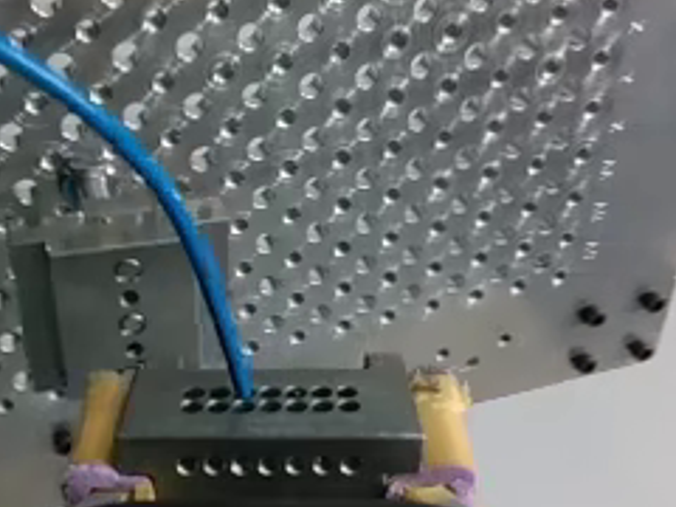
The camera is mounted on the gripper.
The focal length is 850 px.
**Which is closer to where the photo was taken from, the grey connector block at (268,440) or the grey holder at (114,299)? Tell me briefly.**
The grey connector block, by the look of it.

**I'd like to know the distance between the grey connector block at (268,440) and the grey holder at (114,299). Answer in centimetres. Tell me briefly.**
I get 7.1 cm.

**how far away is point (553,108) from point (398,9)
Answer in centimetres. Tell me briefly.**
roughly 7.8 cm

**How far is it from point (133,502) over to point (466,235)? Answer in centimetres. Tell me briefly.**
Looks like 27.7 cm.

